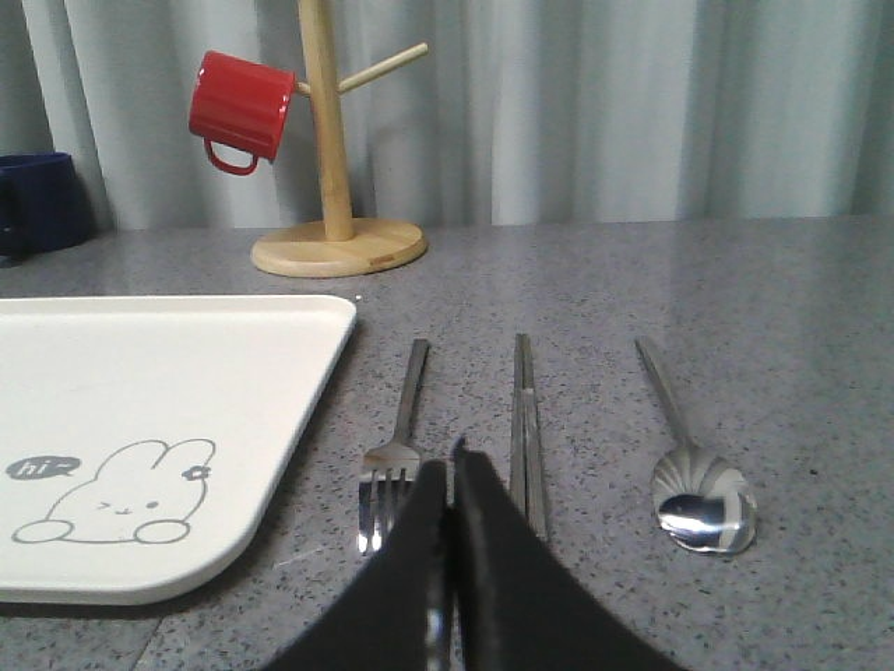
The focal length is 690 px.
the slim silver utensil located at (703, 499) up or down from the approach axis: down
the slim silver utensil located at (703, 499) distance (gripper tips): 17.1cm
